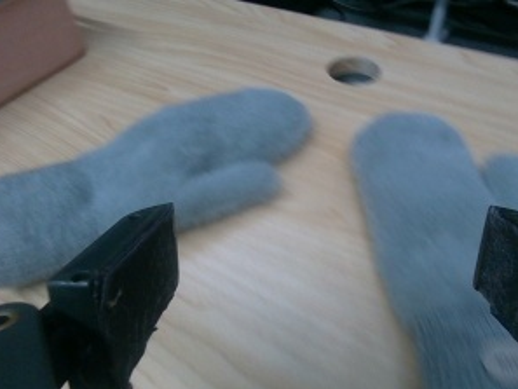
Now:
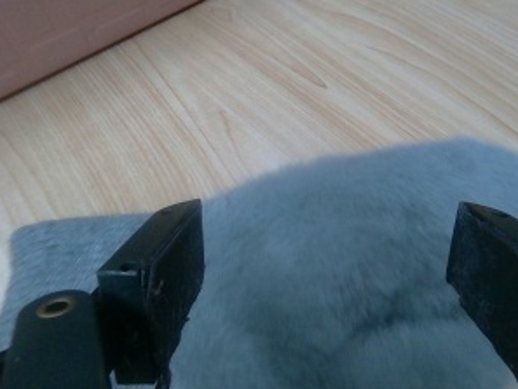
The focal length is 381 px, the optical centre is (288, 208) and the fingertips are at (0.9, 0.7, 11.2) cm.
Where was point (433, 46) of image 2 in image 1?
[232, 55]
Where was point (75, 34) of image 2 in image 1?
out of view
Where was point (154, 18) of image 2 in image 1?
[41, 75]
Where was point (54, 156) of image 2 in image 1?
out of view
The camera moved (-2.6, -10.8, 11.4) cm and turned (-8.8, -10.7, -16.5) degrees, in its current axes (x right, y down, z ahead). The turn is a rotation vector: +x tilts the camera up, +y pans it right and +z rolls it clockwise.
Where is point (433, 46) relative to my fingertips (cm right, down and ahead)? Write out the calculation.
Match in image 1: (232, 55)
Lens distortion: small
Corrected for the turn = (232, 55) rotated by (8.8, 10.7, 16.5) degrees = (359, -18)
Disparity in x = 359 - 433 = -74 px
Pixels from centre = 359 - 288 = 71 px
Depth = (focal length * move right - pixels from centre * move ahead) / disparity = (381 * (-2.6) - 71 * 11.4) / (-74) = (-990.6 - 809.4) / (-74) = -1800 / (-74) = 24.3 cm
Right of the camera ~ 9.3 cm
Down from the camera ~ -10.5 cm
Offset = (right, down, depth) - fingertips = (9.3, -10.5, 24.3) - (0.9, 0.7, 11.2) = (8.4, -11.2, 13.1) cm
Between the fingers? no
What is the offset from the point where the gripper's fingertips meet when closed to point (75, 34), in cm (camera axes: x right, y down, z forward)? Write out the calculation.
Match in image 1: out of view, so can't triangulate
Estimated depth ~ 22.4 cm
Right of the camera ~ -12.7 cm
Down from the camera ~ -10.4 cm
Offset = (right, down, depth) - fingertips = (-12.7, -10.4, 22.4) - (0.9, 0.7, 11.2) = (-13.6, -11.1, 11.2) cm
Between the fingers? no
